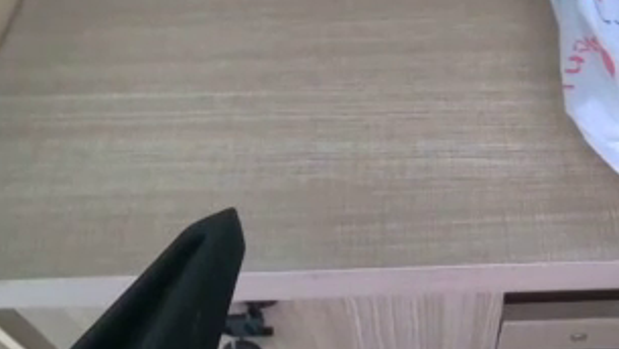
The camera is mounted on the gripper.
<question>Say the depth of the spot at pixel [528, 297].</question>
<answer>411 mm</answer>
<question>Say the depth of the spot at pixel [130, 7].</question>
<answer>495 mm</answer>
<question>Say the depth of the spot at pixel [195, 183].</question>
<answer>386 mm</answer>
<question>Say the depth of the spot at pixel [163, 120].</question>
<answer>421 mm</answer>
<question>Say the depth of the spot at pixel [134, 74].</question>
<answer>451 mm</answer>
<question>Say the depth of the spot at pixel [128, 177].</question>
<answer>396 mm</answer>
